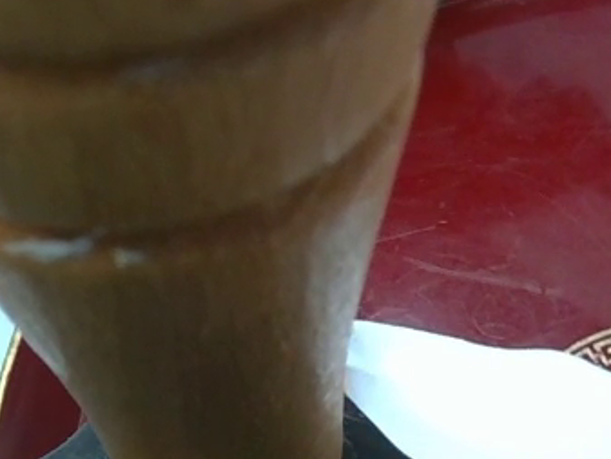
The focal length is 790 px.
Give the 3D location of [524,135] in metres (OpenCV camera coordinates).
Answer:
(0.058, -0.024, 0.216)

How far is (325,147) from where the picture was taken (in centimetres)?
5.2

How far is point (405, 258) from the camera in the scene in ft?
0.68

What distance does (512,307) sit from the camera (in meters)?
0.20

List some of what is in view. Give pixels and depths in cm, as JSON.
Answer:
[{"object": "wooden rolling pin", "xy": [211, 216], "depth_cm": 5.1}, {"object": "dough", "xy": [555, 434], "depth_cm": 17.7}]

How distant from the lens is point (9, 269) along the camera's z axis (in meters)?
0.05

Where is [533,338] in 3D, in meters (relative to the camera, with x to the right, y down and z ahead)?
(0.055, 0.026, 0.192)

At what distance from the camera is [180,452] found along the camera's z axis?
0.246 ft

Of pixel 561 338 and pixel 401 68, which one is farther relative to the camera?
pixel 561 338

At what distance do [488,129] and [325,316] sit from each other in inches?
6.40

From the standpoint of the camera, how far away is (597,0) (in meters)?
0.23

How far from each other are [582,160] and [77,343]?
0.581ft

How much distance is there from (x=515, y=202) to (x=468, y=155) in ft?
0.06

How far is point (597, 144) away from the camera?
0.696 feet

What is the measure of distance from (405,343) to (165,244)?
148mm

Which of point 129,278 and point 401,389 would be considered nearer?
point 129,278

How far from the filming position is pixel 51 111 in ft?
0.14
